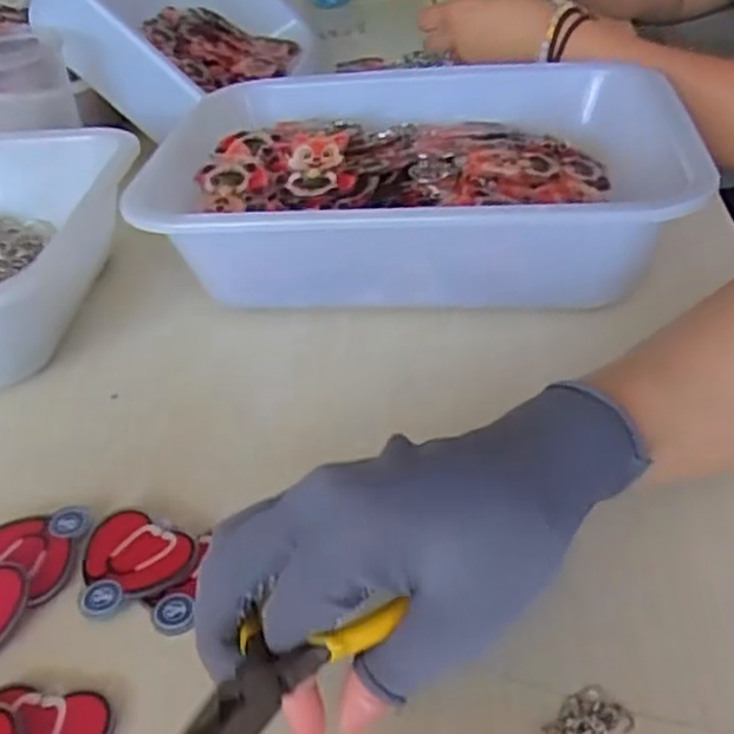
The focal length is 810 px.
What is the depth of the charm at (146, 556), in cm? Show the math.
Edges: (81, 562), (197, 562)
Physical size ≈ 5.0 cm
Size in the image = 197 − 81 = 116 px
Distance = focal length × physical size ÷ size in the image = 810 × 5.0 ÷ 116 = 34.9 cm
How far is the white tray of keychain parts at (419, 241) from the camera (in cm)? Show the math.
Edges: (126, 188), (719, 184)
Physical size ≈ 39.5 cm
Size in the image = √((719 − 126)² + (188 − 184)²) = 593 px
Distance = focal length × physical size ÷ size in the image = 810 × 39.5 ÷ 593 = 54.0 cm
